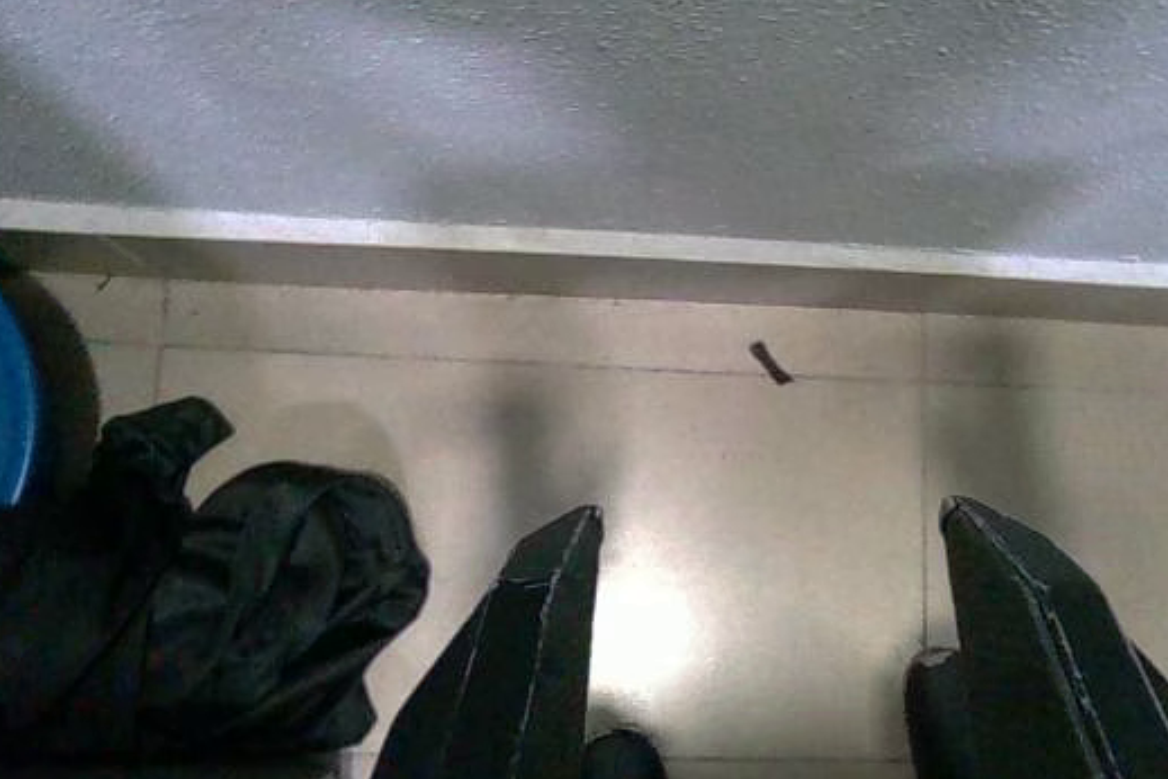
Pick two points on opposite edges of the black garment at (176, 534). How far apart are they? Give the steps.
Actual size ≈ 23.7 cm
Endpoints: (174, 404), (180, 753)
Size in the image = √((180 − 174)² + (753 − 404)²) = 349 px
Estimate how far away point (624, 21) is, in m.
0.36
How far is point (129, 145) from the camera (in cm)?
48.2
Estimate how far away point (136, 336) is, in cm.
67.4
